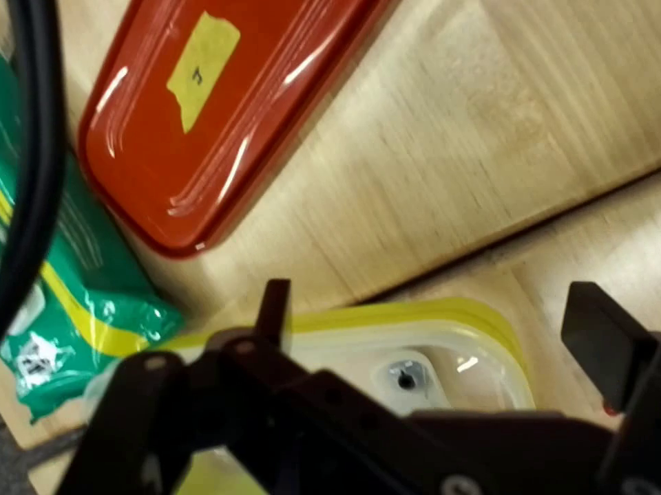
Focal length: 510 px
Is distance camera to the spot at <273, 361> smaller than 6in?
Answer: yep
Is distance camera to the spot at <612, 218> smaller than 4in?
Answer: nope
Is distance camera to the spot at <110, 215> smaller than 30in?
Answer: yep
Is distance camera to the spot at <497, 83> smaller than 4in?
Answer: nope
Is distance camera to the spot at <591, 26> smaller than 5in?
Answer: nope
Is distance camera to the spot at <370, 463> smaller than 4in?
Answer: yep
